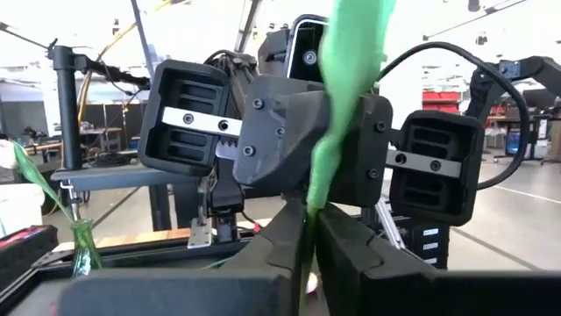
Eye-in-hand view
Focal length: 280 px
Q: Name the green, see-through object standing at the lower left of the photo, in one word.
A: Vase
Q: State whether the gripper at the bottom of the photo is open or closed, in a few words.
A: Closed on a green object
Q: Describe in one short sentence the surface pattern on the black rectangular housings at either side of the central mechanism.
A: They have recessed panels crossed by raised ribs.
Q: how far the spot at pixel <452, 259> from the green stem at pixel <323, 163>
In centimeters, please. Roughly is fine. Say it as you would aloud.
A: two hundred fifty-six centimetres
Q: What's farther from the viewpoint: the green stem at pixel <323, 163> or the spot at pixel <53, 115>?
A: the spot at pixel <53, 115>
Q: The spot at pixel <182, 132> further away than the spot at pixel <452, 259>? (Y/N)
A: N
